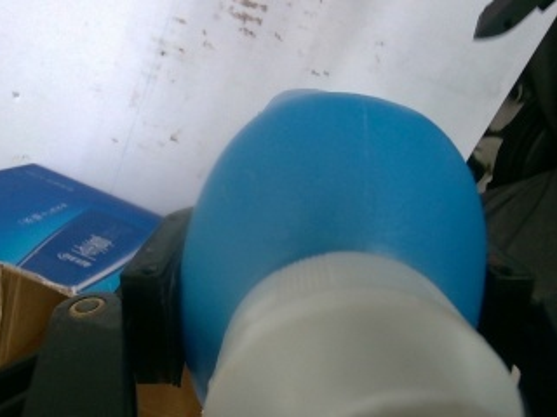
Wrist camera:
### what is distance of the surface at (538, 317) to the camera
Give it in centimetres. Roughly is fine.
Approximately 7 centimetres.

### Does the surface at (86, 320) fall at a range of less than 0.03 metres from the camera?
no

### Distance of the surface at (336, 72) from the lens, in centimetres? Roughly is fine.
Maybe 34 centimetres.

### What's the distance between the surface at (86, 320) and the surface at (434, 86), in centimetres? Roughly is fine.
It comes to 35 centimetres.

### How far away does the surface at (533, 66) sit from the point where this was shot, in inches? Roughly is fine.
The depth is 18 inches.

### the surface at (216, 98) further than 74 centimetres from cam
no

